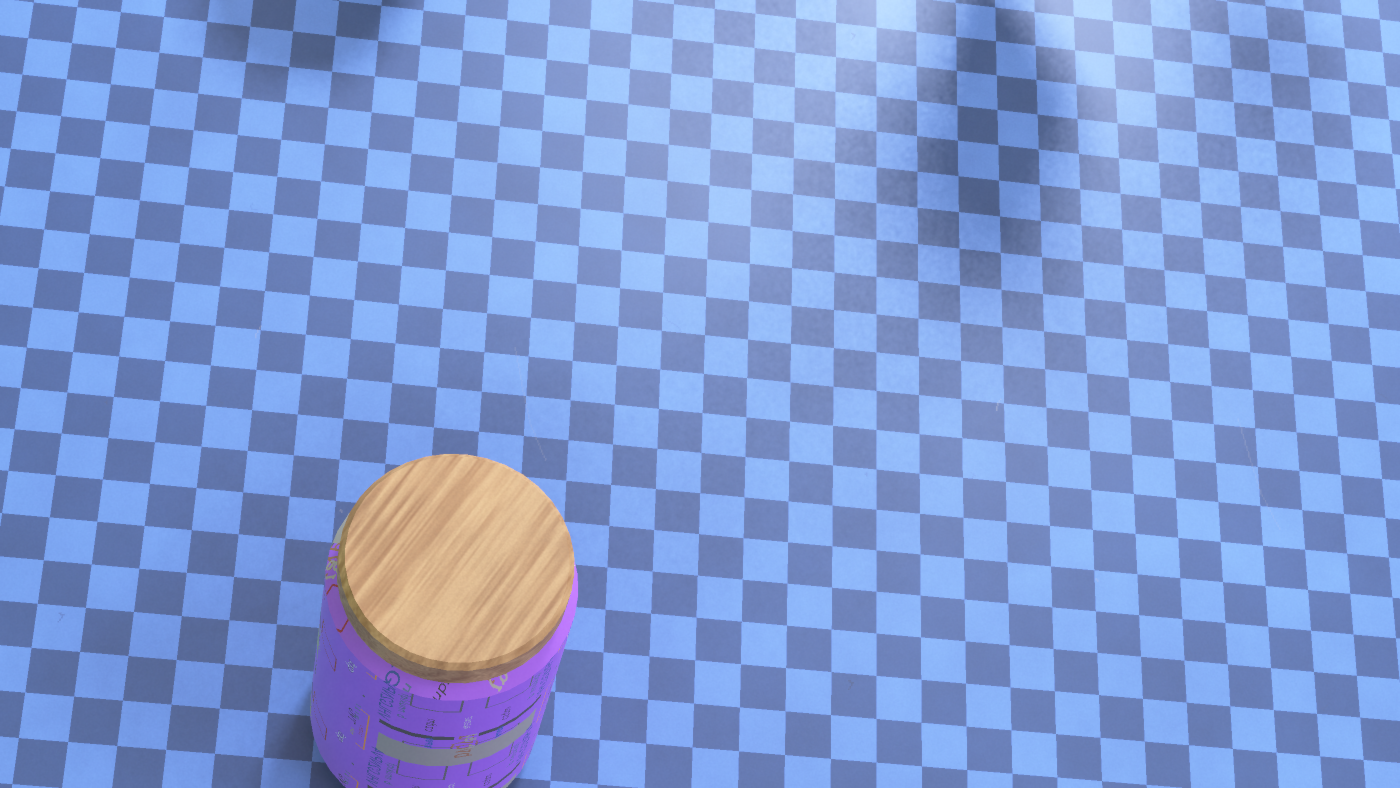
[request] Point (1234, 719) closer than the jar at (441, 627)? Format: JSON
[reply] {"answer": false}
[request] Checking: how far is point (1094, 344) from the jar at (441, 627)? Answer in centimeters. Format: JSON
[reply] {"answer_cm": 36.8}
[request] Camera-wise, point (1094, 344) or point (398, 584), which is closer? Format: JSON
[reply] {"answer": "point (398, 584)"}
